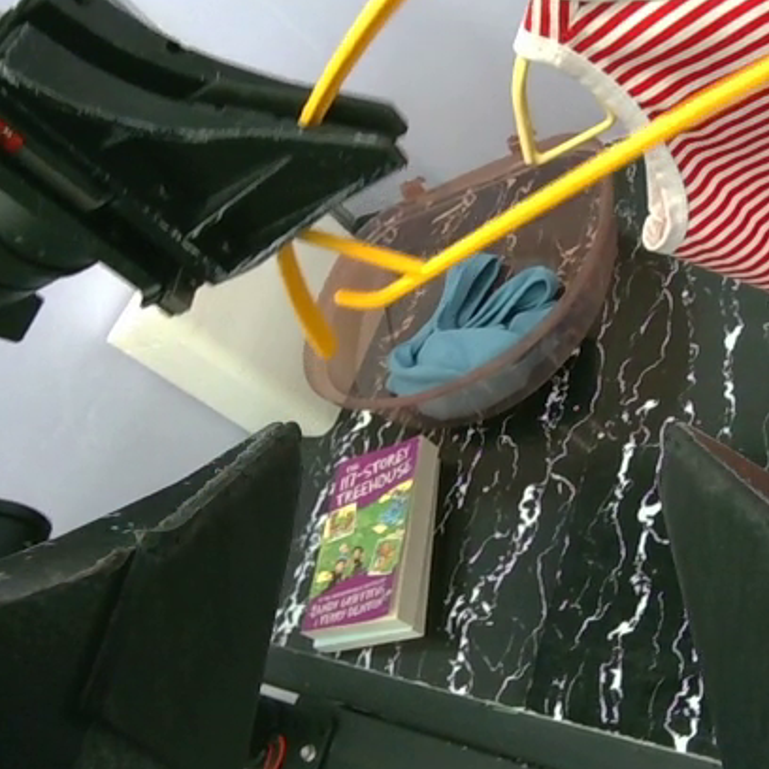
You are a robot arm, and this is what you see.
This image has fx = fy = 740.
How much length does the purple book have (m)? No need to be exact. Reply in plain English. -> It comes to about 0.21 m.
Estimate the camera's range to the purple book. (in m) No need to be exact. Reply in plain English. -> 0.72 m, roughly.
